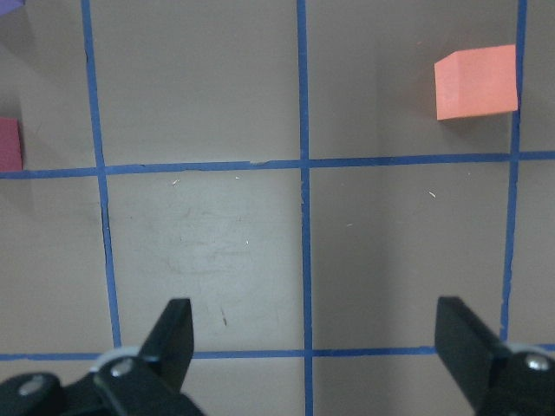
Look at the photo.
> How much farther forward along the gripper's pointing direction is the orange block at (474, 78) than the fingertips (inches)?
Around 11 inches
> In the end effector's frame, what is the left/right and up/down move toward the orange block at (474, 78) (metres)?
Right: 0.17 metres; up: 0.11 metres
